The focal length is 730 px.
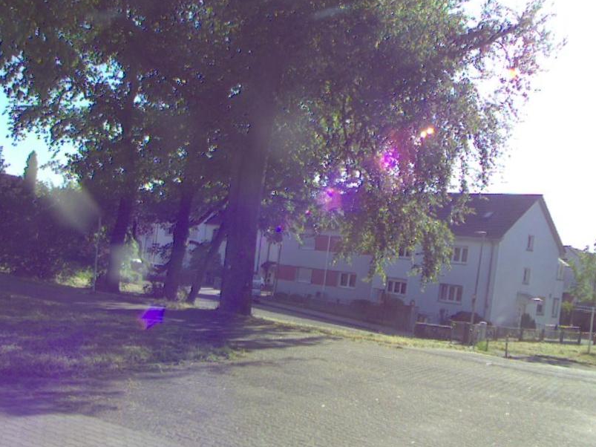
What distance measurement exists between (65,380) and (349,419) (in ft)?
10.1

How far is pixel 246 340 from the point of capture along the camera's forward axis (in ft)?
45.6

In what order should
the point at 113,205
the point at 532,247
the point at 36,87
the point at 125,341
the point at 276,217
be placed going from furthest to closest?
the point at 532,247
the point at 276,217
the point at 113,205
the point at 125,341
the point at 36,87

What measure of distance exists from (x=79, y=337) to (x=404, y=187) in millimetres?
14408

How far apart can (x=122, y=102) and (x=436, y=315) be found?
32047 millimetres

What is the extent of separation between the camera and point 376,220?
76.0 feet

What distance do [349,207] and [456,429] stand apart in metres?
15.0

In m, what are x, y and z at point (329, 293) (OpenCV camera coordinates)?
(2.40, 5.43, 59.06)

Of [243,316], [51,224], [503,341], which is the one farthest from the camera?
[503,341]

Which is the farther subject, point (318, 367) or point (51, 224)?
point (51, 224)

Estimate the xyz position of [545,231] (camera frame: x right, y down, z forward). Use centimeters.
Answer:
(1767, 61, 5536)

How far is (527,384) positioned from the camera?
42.8ft

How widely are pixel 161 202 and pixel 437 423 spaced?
89.8ft

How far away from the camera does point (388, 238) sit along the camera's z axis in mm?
24145

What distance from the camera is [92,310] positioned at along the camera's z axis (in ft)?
50.8

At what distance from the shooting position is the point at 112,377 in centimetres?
819

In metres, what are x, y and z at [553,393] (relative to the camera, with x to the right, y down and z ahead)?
(4.10, 2.67, 12.28)

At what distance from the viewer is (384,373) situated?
1190cm

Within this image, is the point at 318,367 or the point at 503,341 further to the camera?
the point at 503,341

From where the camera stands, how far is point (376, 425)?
7.77 m

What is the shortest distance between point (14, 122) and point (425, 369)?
63.2ft

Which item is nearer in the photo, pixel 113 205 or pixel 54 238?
pixel 113 205

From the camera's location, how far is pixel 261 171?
1920cm
